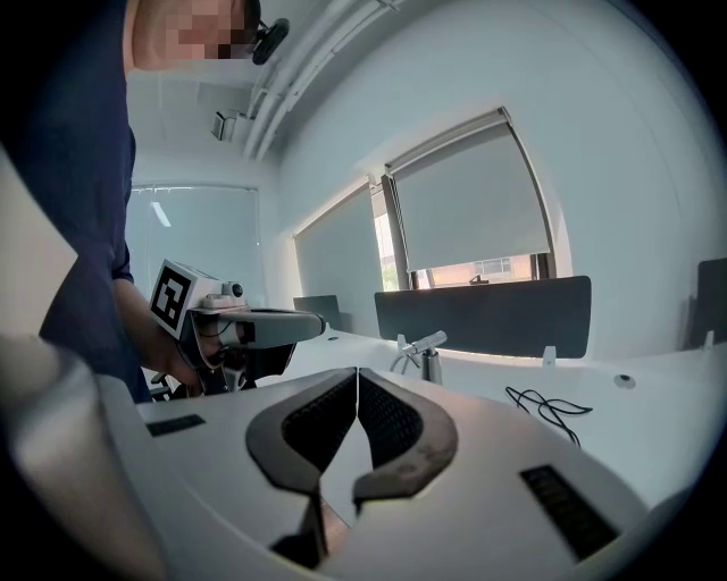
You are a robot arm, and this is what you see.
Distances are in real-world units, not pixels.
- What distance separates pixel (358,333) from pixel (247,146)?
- The segment joining pixel (358,333) and pixel (247,146) has a length of 232.0 cm.
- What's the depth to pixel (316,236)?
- The depth at pixel (316,236) is 156.5 cm.
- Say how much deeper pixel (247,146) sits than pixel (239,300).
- Relative to pixel (239,300), pixel (247,146) is further back by 119.5 cm.
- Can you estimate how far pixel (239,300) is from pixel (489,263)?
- Measured in 3D, the distance from pixel (489,263) to pixel (239,300) is 122.8 cm.
